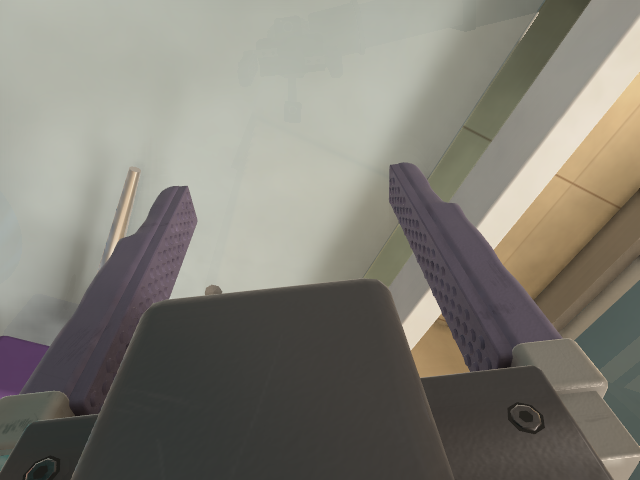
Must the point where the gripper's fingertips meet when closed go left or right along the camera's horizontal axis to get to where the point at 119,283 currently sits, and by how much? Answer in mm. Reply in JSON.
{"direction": "left", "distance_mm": 41}

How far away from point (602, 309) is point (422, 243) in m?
1.407

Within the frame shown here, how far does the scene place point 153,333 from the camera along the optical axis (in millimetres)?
46

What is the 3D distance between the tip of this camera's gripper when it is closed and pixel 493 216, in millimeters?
174

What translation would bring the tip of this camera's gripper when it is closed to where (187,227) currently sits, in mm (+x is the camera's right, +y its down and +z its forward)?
(-38, 15, -14)

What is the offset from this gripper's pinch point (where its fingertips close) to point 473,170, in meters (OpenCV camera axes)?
(0.130, -0.034, 0.145)

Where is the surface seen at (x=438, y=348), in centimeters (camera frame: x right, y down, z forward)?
(38.8, 35.5, 132.8)

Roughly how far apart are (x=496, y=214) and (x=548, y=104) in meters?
0.076

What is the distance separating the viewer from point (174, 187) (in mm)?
159

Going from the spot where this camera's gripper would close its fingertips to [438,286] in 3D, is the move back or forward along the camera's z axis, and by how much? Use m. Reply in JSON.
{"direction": "back", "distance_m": 0.053}

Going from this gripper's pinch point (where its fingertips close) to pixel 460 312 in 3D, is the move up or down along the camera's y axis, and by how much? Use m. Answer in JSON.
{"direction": "down", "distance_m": 0.037}

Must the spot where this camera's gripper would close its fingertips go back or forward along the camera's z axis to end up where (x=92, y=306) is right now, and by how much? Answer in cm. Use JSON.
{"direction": "back", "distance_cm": 6.6}

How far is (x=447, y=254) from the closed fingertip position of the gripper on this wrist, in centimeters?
7.8

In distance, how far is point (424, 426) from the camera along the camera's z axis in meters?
0.034

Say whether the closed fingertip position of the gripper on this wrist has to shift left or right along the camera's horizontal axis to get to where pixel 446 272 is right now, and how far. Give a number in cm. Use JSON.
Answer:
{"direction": "right", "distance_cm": 4.5}

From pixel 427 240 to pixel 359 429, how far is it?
0.092 m

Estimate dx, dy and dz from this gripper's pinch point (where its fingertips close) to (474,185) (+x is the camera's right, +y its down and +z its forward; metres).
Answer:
(0.127, -0.022, 0.137)

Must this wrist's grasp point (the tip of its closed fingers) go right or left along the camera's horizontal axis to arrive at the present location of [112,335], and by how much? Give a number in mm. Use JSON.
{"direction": "left", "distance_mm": 36}

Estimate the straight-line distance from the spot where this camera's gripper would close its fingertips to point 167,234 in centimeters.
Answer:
5.4

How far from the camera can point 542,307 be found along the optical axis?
4.535 ft
